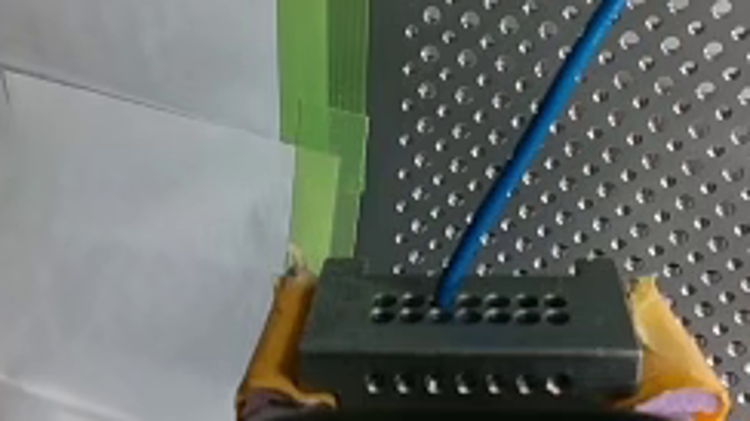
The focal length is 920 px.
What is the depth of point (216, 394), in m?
0.608
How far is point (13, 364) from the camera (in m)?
0.663
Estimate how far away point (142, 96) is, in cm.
53.2
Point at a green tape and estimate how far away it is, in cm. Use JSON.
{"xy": [324, 142], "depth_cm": 51.2}
